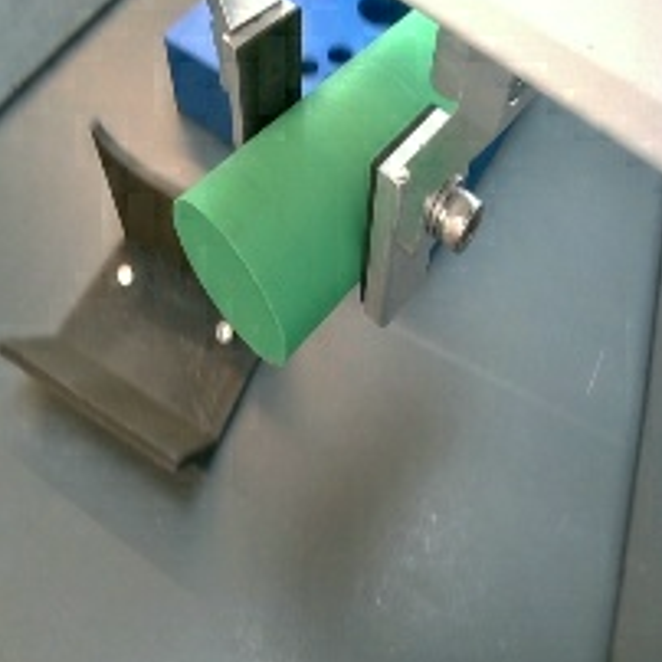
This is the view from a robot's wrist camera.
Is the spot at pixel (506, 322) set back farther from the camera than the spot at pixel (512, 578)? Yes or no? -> Yes
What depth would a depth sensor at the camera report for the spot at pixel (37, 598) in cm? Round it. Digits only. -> 25
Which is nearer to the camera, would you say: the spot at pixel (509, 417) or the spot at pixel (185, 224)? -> spot at pixel (185, 224)
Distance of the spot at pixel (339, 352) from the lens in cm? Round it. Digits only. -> 31
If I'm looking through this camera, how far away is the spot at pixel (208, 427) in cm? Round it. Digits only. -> 28
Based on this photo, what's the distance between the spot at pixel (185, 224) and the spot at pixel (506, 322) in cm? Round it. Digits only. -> 25
